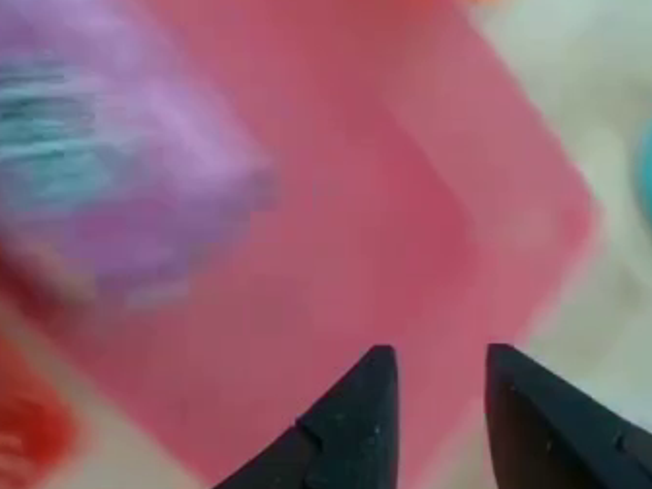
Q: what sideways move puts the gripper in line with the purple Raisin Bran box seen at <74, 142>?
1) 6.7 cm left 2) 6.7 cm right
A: 1)
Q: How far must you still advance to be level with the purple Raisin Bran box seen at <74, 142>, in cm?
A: 2.0 cm.
